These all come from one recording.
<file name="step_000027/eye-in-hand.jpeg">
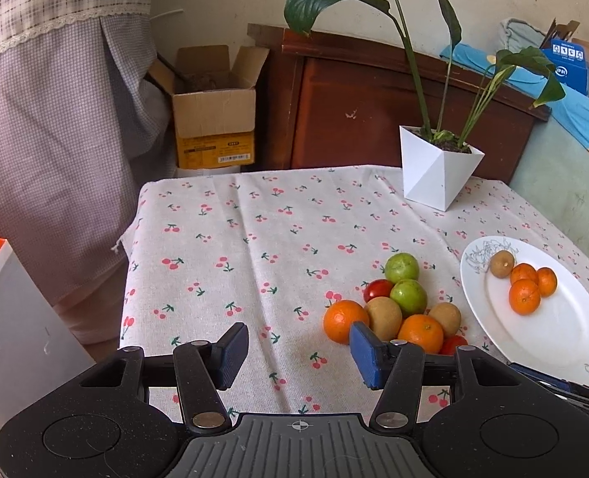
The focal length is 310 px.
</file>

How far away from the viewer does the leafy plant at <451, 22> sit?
It's roughly 296 mm from the lens.
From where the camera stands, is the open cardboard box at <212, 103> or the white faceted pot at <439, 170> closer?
It's the white faceted pot.
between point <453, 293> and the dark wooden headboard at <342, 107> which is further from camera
That's the dark wooden headboard at <342, 107>.
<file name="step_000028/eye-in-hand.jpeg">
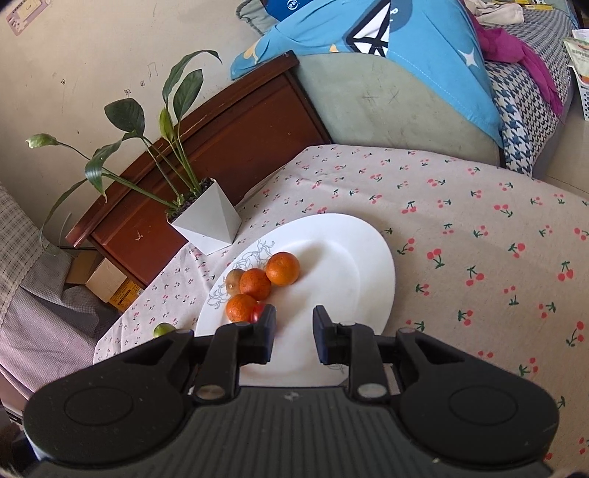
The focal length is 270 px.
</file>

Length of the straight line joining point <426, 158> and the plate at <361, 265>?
approx 158 mm
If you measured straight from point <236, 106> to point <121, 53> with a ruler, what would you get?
545 mm
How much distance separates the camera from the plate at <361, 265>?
Roughly 221 mm from the viewpoint.
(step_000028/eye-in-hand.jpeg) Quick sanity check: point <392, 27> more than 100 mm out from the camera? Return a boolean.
true
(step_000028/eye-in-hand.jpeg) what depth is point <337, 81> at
Depth: 369 mm.
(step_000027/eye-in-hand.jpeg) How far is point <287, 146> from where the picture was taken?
The camera is 382 mm from point <287, 146>.
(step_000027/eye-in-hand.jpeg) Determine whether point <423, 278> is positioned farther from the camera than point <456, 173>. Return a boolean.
false
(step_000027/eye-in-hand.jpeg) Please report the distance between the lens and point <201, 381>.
Around 74 mm.
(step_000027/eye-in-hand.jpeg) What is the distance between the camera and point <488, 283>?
Somewhere near 259 mm.
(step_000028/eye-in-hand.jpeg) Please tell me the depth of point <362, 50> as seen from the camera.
273 mm, roughly.
